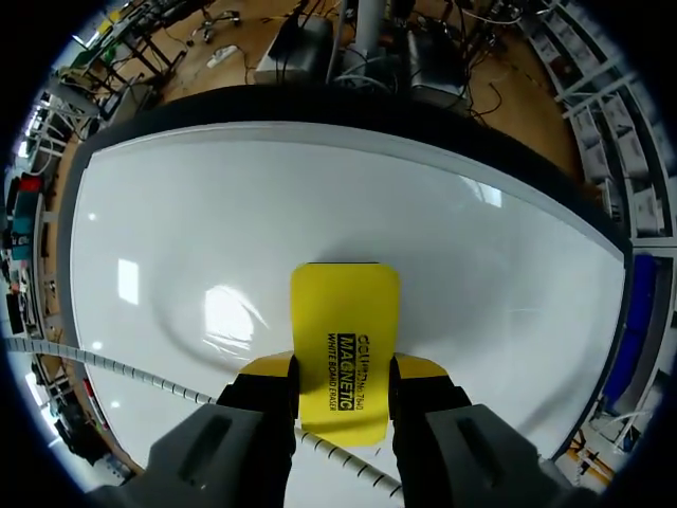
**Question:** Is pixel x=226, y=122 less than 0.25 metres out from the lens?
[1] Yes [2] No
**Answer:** 1

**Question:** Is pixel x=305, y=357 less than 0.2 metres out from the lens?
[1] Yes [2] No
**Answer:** 1

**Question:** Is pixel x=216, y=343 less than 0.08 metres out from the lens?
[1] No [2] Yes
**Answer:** 1

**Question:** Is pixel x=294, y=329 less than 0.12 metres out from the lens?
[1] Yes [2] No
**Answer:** 1

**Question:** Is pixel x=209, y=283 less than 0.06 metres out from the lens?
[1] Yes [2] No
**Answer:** 2

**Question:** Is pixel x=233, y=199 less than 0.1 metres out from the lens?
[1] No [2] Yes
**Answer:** 1

